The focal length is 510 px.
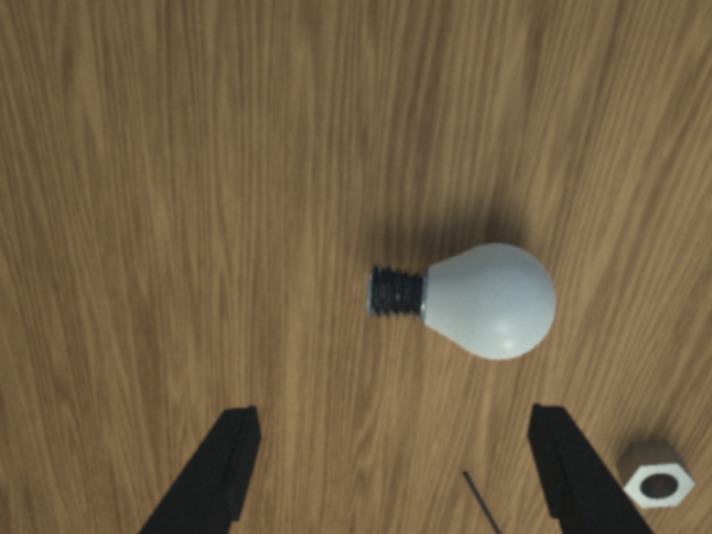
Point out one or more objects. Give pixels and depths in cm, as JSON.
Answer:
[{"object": "bulb", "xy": [472, 298], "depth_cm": 20.5}, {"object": "nut", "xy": [656, 486], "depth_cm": 28.1}]

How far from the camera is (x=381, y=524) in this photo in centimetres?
34.3

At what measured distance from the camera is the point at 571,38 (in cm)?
19.6

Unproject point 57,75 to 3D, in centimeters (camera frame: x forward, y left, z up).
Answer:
(24.0, 13.4, 8.7)

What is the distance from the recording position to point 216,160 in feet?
0.805

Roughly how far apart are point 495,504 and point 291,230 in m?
0.214

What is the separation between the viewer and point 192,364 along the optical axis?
1.003ft

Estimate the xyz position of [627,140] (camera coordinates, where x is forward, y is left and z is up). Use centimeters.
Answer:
(20.9, -11.7, 5.4)

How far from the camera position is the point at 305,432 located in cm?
31.6

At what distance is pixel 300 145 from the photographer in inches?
9.25

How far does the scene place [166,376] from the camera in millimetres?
313

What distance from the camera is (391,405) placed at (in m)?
0.296

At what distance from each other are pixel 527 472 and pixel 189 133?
0.869ft
